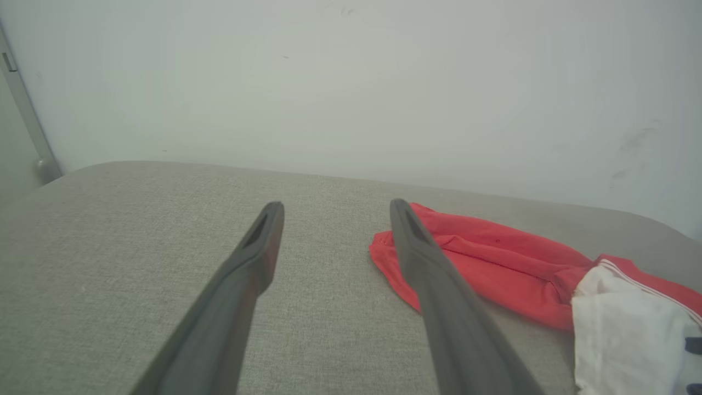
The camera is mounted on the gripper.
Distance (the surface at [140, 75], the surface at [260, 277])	63.7 centimeters
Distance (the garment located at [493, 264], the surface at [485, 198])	21.6 centimeters
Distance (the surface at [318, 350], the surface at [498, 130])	58.7 centimeters
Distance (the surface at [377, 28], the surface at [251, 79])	26.0 centimeters
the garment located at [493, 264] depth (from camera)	26.1 centimeters
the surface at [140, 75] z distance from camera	51.6 centimeters
